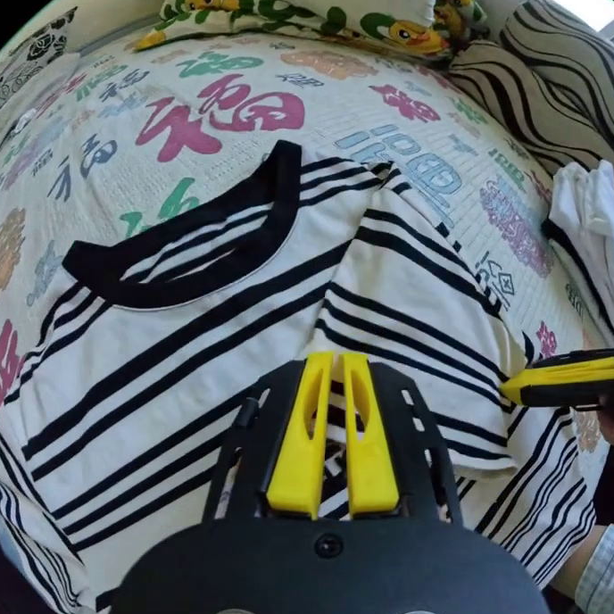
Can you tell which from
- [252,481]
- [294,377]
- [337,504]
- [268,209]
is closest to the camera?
[252,481]

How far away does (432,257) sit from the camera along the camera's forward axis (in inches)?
7.95

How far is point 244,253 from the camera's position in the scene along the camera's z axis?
0.18 meters

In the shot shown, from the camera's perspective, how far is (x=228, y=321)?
0.17 metres

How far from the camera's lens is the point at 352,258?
194mm

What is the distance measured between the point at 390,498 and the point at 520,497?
0.26 m

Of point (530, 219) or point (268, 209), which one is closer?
point (268, 209)

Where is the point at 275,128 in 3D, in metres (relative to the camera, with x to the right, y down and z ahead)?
(-0.039, -0.200, 0.245)

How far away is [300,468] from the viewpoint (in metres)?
0.06

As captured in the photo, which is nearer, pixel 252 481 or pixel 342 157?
pixel 252 481

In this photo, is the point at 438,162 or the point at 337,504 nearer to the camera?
the point at 337,504

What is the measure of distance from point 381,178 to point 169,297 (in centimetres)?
21.8

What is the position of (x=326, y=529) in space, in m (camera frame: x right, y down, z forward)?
(0.003, 0.049, 0.041)

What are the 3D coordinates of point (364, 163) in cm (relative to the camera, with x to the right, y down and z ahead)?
(5.6, -15.2, 23.9)

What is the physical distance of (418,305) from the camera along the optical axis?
18.7 centimetres

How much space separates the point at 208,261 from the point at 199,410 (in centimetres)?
10.2

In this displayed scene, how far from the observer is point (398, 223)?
206mm

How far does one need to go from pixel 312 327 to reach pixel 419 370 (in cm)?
8.5

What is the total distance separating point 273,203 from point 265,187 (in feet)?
0.06

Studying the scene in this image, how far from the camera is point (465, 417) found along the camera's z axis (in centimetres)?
16.2

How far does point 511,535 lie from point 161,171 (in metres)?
0.52

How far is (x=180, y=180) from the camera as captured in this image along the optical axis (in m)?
0.20

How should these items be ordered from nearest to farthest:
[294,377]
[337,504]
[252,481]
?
[252,481] → [294,377] → [337,504]
